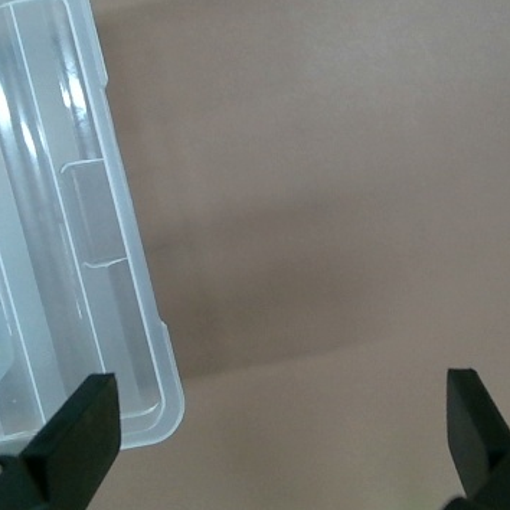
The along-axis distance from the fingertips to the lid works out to 296 millimeters.
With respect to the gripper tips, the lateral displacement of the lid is 251 millimeters left.
